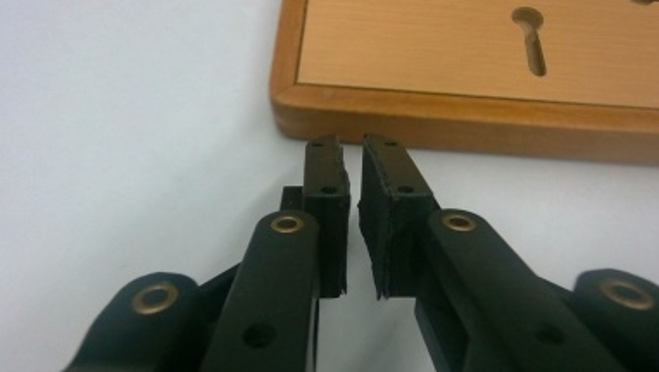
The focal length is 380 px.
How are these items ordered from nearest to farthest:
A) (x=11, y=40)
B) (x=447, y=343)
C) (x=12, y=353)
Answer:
(x=447, y=343) < (x=12, y=353) < (x=11, y=40)

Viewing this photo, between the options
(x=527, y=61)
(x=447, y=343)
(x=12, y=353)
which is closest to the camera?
(x=447, y=343)

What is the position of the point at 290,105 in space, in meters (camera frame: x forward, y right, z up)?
(0.120, -0.012, 0.026)

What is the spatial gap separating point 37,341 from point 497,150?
0.513 ft

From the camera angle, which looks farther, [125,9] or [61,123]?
[125,9]

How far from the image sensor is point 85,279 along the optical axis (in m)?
0.114

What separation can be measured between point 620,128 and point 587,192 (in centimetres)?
2.5

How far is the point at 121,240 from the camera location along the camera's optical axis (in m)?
0.120

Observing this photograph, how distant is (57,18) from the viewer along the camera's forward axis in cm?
16.0

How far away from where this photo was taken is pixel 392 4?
0.445 feet

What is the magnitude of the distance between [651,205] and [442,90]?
3.28 inches

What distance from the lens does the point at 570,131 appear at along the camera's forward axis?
11.7cm

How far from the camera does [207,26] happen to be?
0.159 metres

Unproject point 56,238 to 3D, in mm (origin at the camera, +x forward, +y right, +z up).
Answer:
(120, -89, -17)

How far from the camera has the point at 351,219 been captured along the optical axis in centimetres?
11.5

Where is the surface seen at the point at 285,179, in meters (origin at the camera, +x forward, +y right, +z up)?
(0.130, -0.015, 0.002)

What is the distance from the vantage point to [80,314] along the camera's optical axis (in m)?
0.110

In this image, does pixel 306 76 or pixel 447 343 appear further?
pixel 306 76

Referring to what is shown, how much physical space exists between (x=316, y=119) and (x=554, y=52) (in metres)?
0.085

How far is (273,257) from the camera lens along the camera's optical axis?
6.7 cm

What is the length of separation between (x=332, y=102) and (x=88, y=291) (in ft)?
0.312
